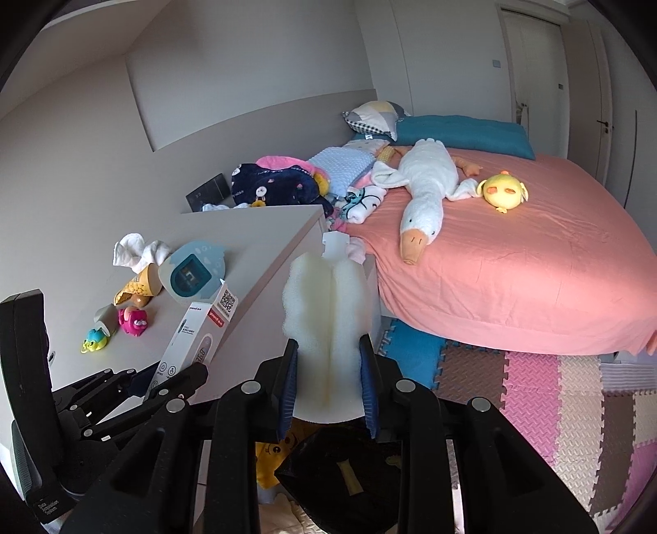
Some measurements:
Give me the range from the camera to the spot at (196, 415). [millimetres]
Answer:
approximately 65 millimetres
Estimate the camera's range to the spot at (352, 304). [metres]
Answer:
approximately 0.116 metres
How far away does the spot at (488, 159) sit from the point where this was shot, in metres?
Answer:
approximately 1.226 metres
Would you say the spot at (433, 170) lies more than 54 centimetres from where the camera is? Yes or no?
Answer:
yes
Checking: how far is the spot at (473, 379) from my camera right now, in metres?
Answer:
approximately 0.801 metres
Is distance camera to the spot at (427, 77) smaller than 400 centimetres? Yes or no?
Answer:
yes
